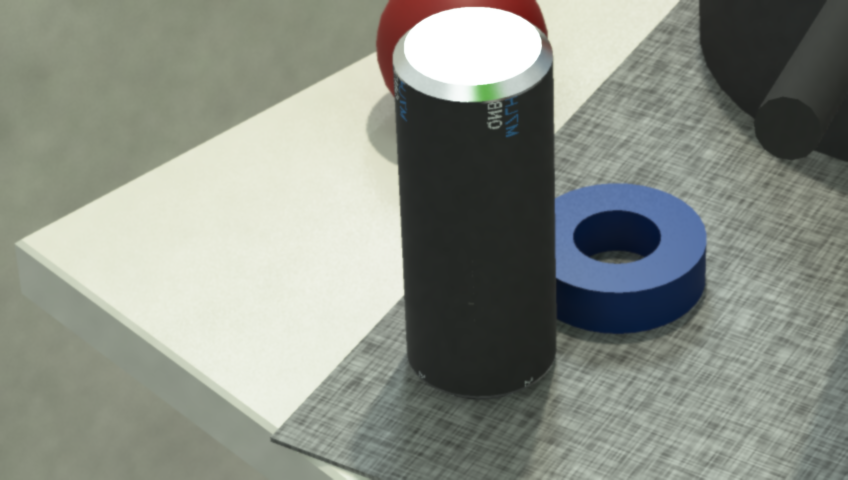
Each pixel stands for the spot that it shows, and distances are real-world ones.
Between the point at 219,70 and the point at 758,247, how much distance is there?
1.034 feet

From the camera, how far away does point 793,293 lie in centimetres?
116.3

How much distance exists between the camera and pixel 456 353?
1.106 meters

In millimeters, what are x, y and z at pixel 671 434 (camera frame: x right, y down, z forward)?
(85, 67, 1104)

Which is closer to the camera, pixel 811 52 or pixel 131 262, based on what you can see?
pixel 811 52

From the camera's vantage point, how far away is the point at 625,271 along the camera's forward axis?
1.146 m

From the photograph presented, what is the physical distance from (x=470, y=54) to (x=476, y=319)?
3.82 inches

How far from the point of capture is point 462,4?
1.211 m

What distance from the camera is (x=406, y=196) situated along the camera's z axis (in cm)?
108.1

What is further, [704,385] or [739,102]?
[739,102]

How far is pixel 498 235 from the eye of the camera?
42.28 inches

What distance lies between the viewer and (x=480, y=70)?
3.434 ft

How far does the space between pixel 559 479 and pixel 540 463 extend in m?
0.010

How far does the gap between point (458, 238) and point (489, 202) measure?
0.061 ft

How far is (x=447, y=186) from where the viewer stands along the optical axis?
106.3 cm

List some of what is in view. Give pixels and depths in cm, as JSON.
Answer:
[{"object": "can", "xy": [477, 201], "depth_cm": 106.4}]

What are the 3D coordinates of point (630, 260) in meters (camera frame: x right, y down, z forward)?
(0.076, 0.008, 1.182)

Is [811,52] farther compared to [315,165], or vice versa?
[315,165]
